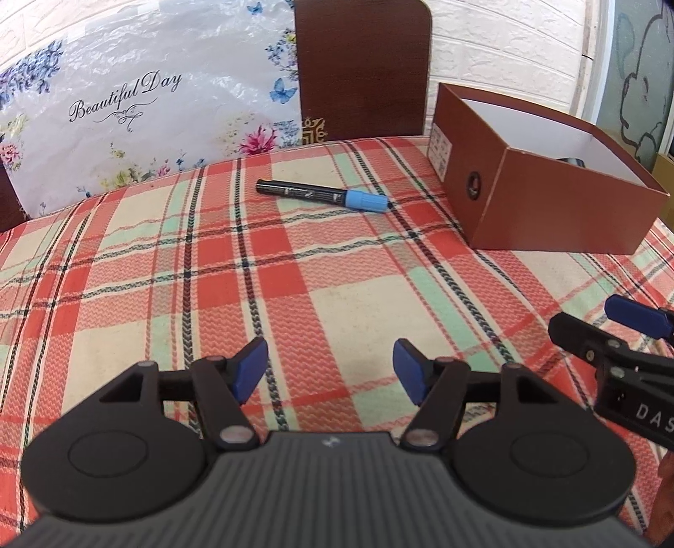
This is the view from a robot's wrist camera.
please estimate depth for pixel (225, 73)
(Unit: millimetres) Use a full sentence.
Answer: The depth of pixel (225, 73) is 324 millimeters.
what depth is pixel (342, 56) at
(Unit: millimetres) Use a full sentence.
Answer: The image puts pixel (342, 56) at a depth of 353 millimeters.
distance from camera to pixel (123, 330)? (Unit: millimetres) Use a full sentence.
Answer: Seen from the camera, pixel (123, 330) lies at a depth of 196 millimeters.
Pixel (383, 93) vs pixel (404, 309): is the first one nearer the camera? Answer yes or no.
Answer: No
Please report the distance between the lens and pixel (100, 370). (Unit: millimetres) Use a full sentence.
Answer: The depth of pixel (100, 370) is 170 millimeters.
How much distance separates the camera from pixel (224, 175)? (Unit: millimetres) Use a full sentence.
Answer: Measured from the camera, pixel (224, 175) is 348 millimeters away.
